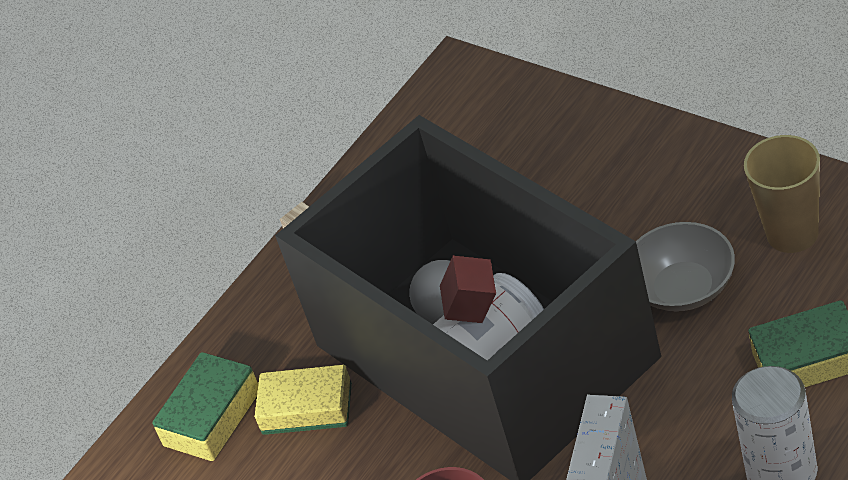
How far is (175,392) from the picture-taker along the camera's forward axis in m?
2.425

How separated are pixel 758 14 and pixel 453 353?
1610mm

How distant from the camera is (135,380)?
11.279 feet

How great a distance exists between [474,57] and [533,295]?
0.449 meters

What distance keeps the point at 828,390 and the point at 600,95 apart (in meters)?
0.494

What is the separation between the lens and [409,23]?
383.4cm

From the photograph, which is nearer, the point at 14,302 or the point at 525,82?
the point at 525,82

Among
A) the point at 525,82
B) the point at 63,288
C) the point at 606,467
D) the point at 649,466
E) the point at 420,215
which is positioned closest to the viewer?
the point at 606,467

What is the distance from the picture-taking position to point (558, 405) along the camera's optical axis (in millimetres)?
2282

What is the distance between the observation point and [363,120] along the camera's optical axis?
3704 mm

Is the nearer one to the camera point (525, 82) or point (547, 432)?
point (547, 432)

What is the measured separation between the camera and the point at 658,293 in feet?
7.953

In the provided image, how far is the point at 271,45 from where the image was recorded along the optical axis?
12.694 feet

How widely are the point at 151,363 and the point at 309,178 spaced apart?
395mm

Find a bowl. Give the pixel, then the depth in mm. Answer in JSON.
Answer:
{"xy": [684, 265], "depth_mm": 2442}

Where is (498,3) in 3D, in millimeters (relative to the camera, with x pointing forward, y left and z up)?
(3820, -118, 375)

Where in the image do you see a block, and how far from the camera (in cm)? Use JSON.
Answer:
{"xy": [467, 289], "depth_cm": 230.0}

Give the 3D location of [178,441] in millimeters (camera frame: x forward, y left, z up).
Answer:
(2406, 245, -201)

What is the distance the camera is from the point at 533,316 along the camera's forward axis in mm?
2363
